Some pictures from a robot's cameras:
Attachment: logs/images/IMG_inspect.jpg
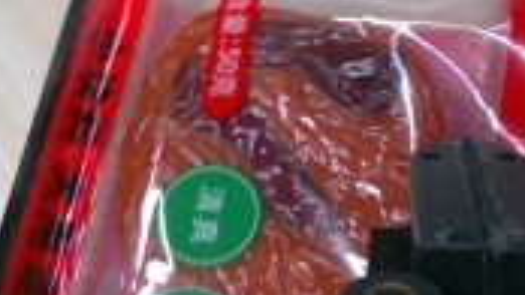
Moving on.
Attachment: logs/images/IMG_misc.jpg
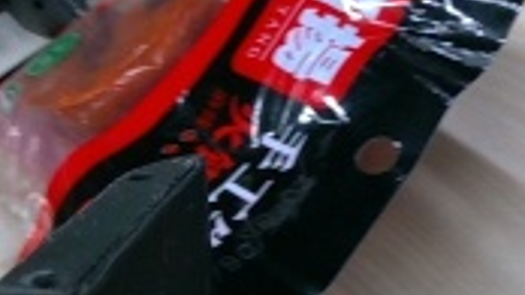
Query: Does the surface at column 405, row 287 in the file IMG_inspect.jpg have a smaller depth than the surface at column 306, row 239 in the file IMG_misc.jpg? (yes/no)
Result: yes
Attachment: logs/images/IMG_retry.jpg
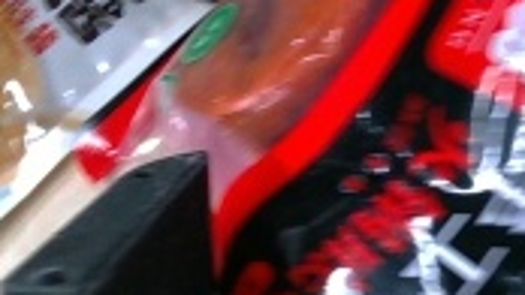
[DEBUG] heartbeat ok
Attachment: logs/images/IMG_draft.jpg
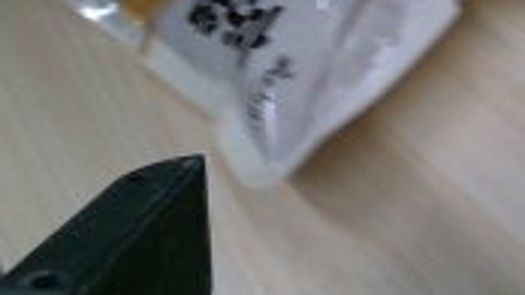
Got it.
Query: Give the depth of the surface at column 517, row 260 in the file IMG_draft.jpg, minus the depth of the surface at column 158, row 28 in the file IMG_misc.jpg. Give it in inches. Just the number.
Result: -1.2
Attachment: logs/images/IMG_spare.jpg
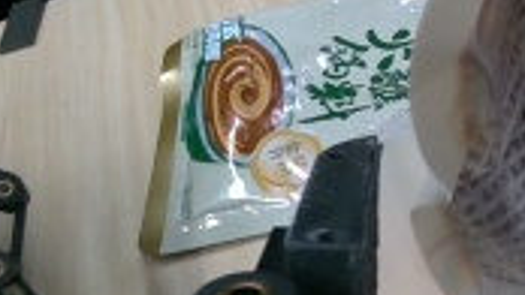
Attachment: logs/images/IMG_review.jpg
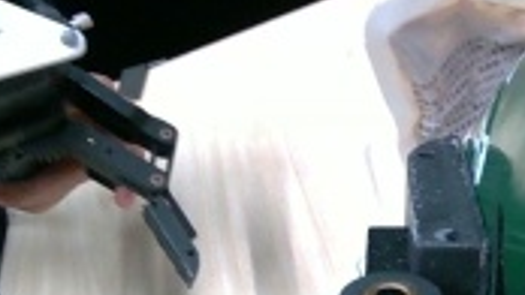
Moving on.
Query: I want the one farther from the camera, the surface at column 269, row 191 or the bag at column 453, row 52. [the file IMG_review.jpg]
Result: surface at column 269, row 191
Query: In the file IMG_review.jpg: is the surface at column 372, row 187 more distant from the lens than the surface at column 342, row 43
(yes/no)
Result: no
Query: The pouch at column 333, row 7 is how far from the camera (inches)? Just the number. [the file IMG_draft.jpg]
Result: 6.3
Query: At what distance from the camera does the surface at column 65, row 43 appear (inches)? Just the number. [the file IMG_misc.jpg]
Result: 7.4
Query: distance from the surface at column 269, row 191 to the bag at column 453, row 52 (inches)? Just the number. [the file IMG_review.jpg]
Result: 8.6
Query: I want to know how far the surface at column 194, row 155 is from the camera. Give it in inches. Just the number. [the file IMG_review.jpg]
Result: 17.6
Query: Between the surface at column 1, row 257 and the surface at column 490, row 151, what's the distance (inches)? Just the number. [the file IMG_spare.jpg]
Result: 5.6
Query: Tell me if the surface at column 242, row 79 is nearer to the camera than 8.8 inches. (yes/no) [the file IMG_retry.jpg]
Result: yes
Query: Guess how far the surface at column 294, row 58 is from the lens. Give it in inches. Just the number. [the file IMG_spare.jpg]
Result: 11.5
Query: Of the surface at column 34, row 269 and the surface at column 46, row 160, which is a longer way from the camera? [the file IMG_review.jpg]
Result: surface at column 34, row 269
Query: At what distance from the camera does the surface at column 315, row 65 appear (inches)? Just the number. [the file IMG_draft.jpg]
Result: 6.2
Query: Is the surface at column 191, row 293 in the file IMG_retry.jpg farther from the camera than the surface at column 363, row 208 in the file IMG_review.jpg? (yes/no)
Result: no
